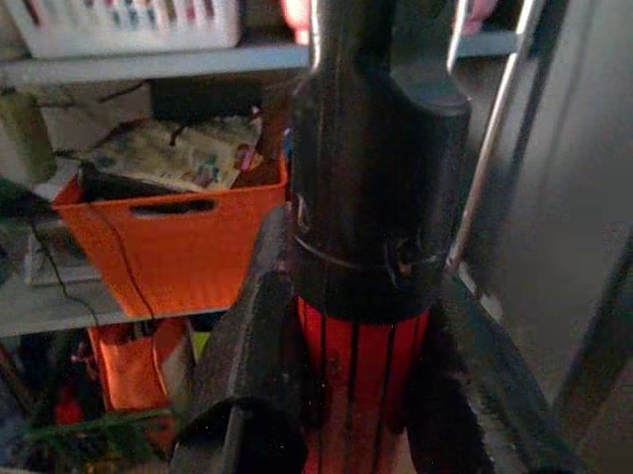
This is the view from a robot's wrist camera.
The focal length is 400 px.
depth from camera for the point at (x=571, y=345)
(Unit: cm) Digits only.
Answer: 51.0
Estimate the real-world distance between the point at (x=208, y=270) and the point at (x=360, y=349). (Unit: cm) Digits only.
Answer: 51.1
Compared with the point at (x=562, y=35), is the point at (x=360, y=349) farther from the camera? Reply YES or NO.
Answer: NO
whether the point at (x=32, y=286) is farther from the viewer than the point at (x=400, y=376)
Reply YES or NO.
Answer: YES
